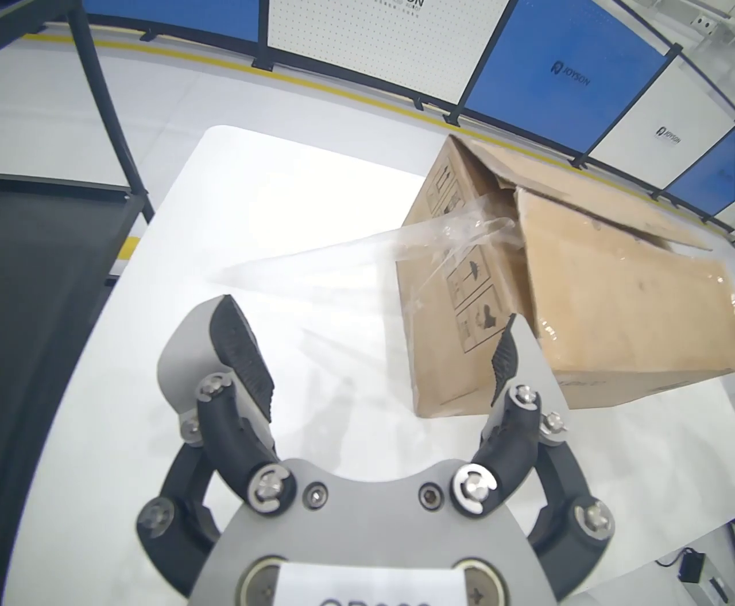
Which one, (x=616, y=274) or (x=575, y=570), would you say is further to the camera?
(x=616, y=274)

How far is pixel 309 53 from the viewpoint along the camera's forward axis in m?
1.793

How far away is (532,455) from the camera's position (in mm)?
69

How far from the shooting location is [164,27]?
157.2cm

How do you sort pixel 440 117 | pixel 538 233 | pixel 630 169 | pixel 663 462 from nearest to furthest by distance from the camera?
pixel 538 233 → pixel 663 462 → pixel 440 117 → pixel 630 169

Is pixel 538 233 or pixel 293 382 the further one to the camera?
pixel 293 382

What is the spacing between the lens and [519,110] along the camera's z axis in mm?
2232

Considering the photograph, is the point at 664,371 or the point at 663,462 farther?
the point at 663,462

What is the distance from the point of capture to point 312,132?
1.594 meters

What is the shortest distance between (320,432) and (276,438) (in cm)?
3.8

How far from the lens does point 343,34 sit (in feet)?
5.639

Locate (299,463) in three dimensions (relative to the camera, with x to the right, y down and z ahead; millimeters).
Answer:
(-17, 38, 63)

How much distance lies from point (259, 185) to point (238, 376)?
1.202 feet

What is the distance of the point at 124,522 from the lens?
17.4 cm

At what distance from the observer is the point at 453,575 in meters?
0.046

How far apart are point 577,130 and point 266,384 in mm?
3420

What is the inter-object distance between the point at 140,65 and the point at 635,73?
3.581 metres

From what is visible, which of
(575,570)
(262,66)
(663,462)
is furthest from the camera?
(262,66)

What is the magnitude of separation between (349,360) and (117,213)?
0.594 meters

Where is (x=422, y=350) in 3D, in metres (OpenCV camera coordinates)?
(0.050, 0.048, 0.277)

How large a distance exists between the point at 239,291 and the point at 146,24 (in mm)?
2539

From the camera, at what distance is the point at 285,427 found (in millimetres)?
237

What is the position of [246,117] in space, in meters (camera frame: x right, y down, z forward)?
(-0.710, -1.041, 1.486)
